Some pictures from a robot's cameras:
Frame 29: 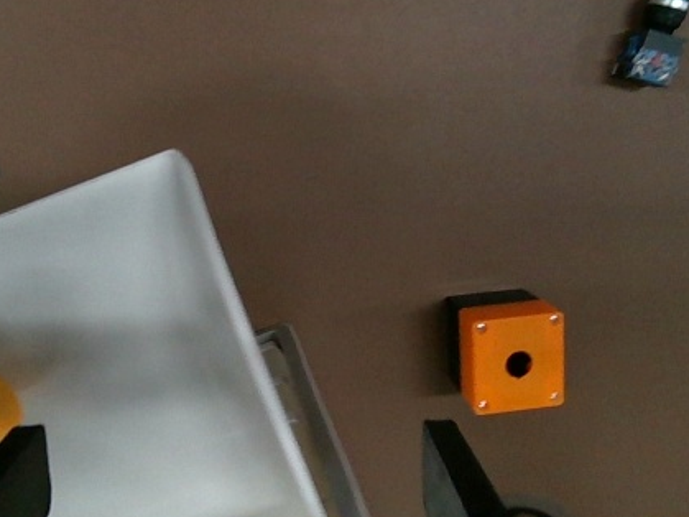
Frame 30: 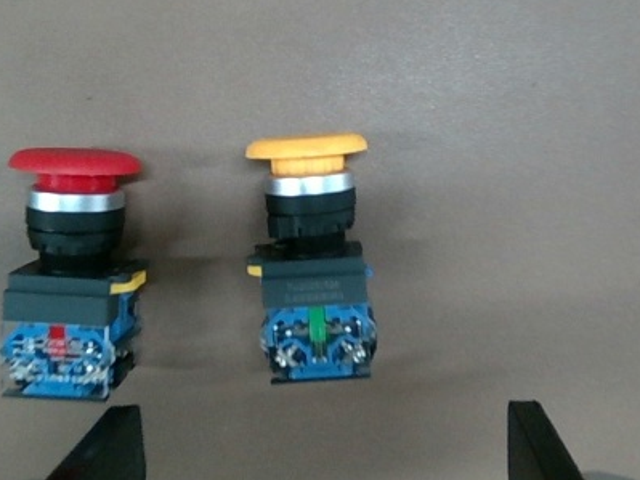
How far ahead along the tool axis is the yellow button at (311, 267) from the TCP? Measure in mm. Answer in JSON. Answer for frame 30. {"result_mm": 38}
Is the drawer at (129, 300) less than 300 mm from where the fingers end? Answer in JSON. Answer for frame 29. {"result": true}
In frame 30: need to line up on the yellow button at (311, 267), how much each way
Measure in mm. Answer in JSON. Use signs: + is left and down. {"left_mm": 6, "down_mm": -31}
